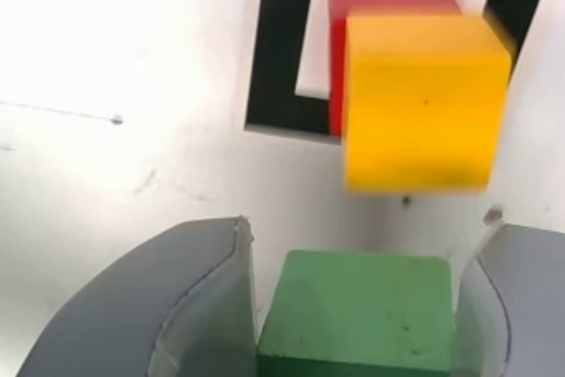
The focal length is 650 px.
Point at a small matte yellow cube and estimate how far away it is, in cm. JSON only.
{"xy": [427, 75], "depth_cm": 16.6}
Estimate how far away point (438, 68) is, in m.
0.165
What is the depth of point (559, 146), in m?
0.255
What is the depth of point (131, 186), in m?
0.283
